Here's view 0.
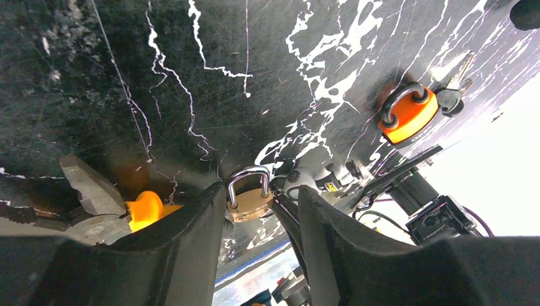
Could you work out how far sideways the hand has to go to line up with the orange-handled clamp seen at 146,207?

Around 0.048 m left.

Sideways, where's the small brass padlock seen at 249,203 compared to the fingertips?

Probably 0.008 m left.

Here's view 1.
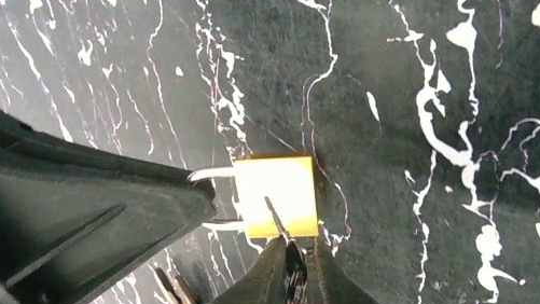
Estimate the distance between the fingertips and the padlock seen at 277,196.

approx 0.047 m

